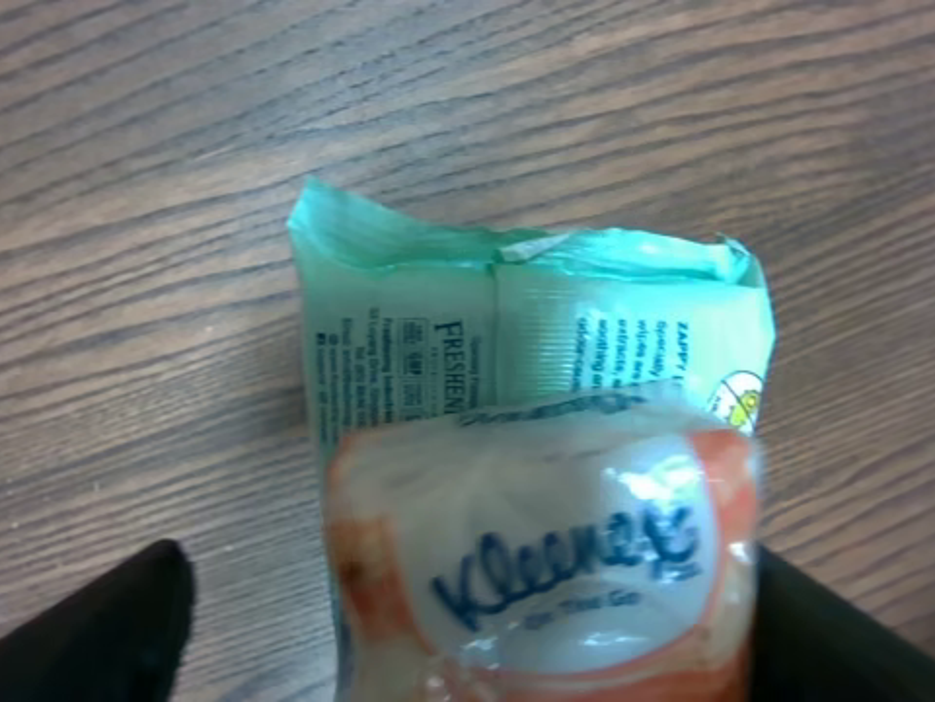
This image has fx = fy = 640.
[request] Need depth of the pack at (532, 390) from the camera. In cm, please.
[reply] Somewhere near 9.4 centimeters.
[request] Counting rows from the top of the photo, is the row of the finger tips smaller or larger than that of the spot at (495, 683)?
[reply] The row number is smaller for the finger tips.
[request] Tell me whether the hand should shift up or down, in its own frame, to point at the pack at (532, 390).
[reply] You'd move up.
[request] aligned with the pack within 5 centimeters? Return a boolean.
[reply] True
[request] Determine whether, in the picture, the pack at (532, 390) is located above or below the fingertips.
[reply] In the picture, the pack at (532, 390) is above the fingertips.
